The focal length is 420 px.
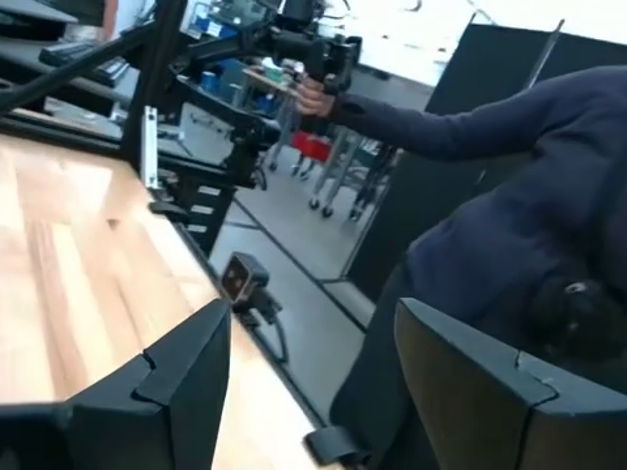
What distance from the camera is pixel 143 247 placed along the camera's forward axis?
0.486m

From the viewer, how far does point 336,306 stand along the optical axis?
2385 millimetres

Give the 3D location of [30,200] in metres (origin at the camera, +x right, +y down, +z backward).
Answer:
(-0.333, -0.041, -0.466)

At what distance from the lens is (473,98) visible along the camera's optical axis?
224.0 centimetres

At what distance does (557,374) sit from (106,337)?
13.16 inches

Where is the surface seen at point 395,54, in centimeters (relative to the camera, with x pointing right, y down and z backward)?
(82.8, -186.3, -444.8)

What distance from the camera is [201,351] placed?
7.3 centimetres

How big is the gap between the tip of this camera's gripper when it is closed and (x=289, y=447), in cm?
24.7

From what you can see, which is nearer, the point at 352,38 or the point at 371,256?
the point at 352,38

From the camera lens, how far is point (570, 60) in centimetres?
189.3

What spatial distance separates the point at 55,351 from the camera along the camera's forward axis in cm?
29.0

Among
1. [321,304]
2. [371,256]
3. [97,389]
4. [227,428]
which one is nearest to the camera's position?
[97,389]

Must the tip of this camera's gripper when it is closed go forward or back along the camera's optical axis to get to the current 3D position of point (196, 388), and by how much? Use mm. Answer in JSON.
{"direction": "back", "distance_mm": 39}

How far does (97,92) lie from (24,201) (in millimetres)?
540

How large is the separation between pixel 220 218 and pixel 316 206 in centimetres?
313.0

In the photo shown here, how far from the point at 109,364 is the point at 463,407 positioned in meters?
0.296

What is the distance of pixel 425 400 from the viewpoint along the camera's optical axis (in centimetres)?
9.2

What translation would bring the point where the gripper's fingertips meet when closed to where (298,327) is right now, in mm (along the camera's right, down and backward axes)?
(-76, 421, -1916)

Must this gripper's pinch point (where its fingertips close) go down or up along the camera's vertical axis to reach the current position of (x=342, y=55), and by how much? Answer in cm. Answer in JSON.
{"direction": "up", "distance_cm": 31.8}

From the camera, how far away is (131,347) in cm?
33.0

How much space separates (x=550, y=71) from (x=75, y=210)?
2090mm

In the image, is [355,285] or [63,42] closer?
[63,42]

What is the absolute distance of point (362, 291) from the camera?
2.673 m

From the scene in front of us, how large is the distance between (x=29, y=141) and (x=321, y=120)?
0.484 m

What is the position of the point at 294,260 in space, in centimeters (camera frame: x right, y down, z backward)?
(-12.9, 16.5, -274.4)

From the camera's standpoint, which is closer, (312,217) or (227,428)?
(227,428)

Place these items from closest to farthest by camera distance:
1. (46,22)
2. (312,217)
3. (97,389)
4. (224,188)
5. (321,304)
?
(97,389)
(224,188)
(46,22)
(321,304)
(312,217)
